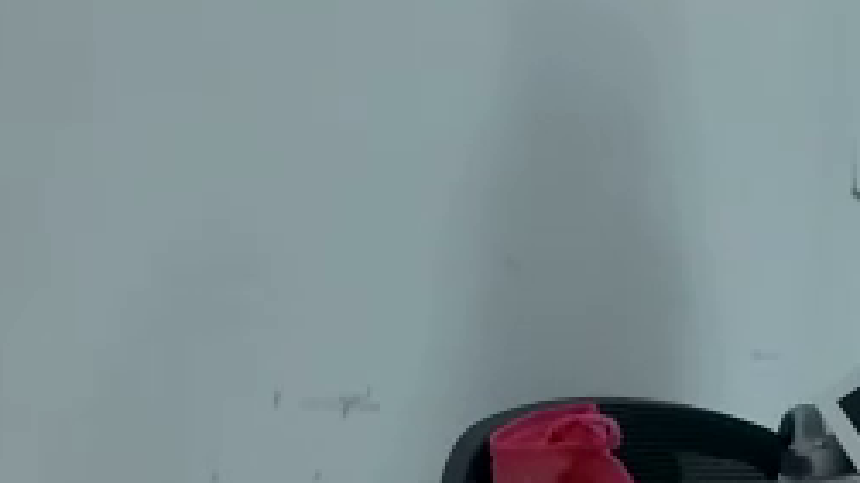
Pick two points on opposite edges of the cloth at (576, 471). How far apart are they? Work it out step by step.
Physical span ≈ 5.8 cm
Opposite edges: (494, 482), (623, 466)
Apparent span = √((623 − 494)² + (482 − 466)²) = 130 px
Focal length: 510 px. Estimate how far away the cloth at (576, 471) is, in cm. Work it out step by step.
Distance from the camera = focal length × physical span / apparent span = 510 × 5.8 / 130 = 22.8 cm
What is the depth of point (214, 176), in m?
0.276
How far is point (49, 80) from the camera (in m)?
0.224
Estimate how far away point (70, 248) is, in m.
0.236
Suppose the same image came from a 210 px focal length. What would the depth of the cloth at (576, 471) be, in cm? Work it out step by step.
Distance from the camera = focal length × physical span / apparent span = 210 × 5.8 / 130 = 9.4 cm
